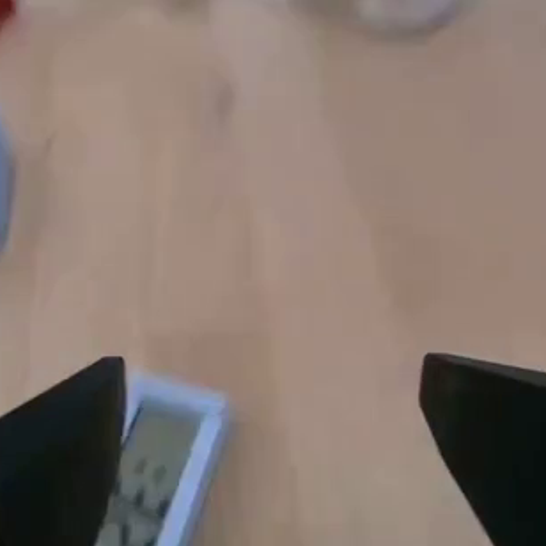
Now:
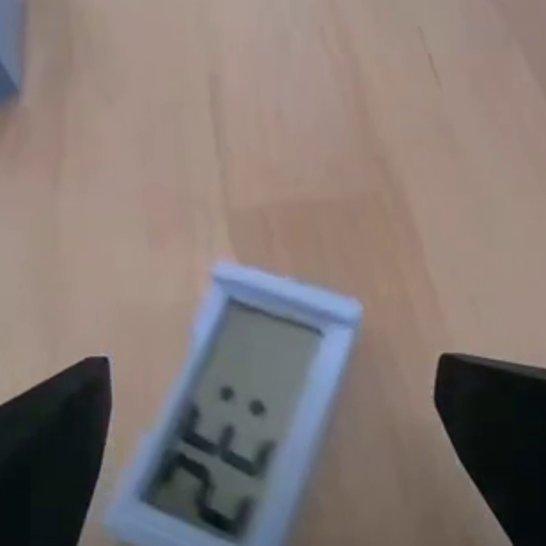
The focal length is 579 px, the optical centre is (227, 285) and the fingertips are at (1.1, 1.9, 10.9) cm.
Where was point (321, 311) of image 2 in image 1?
[200, 405]
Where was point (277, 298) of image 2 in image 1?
[172, 398]
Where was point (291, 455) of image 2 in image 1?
[179, 508]
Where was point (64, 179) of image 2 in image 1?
[34, 307]
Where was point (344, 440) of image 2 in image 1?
[221, 500]
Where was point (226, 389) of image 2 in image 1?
[139, 464]
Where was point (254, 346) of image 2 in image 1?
[157, 433]
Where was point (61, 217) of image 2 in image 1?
[31, 335]
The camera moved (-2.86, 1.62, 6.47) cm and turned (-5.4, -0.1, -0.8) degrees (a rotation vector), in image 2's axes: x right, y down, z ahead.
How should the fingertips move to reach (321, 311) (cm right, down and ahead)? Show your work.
In image 1: (200, 405)
Lens distortion: small
With the camera's turn undone = (200, 405) rotated by (5.4, 0.1, 0.8) degrees = (200, 349)
Parallax in x = 200 - 321 = -121 px
Pixels from centre = 200 - 227 = -27 px
Depth = (focal length · move right - pixels from centre · move ahead) / parallax = (579 · (-2.86) - (-27) · 6.47) / (-121) = (-1655.94 - (-174.69)) / (-121) = -1481.25 / (-121) = 12.2 cm
Right of the camera = (x - centre x) · depth / focal length = (321 - 227) · 12.2 / 579 = 2.0 cm
Down from the camera = (y - centre y) · depth / focal length = (311 - 285) · 12.2 / 579 = 0.5 cm
From the fingertips = (right, down, depth) - fingertips = (2.0, 0.5, 12.2) - (1.1, 1.9, 10.9) = (0.9, -1.4, 1.3) cm
Is that point where the fingertips would close? no
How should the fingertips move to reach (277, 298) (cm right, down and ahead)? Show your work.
In image 1: (172, 398)
Lens distortion: small
With the camera's turn undone = (172, 398) rotated by (5.4, 0.1, 0.8) degrees = (173, 341)
Parallax in x = 173 - 277 = -104 px
Pixels from centre = 173 - 227 = -54 px
Depth = (focal length · move right - pixels from centre · move ahead) / parallax = (579 · (-2.86) - (-54) · 6.47) / (-104) = (-1655.94 - (-349.38)) / (-104) = -1306.56 / (-104) = 12.6 cm
Right of the camera = (x - centre x) · depth / focal length = (277 - 227) · 12.6 / 579 = 1.1 cm
Down from the camera = (y - centre y) · depth / focal length = (298 - 285) · 12.6 / 579 = 0.3 cm
From the fingertips = (right, down, depth) - fingertips = (1.1, 0.3, 12.6) - (1.1, 1.9, 10.9) = (0.0, -1.6, 1.7) cm
Is that point where the fingertips would close? no
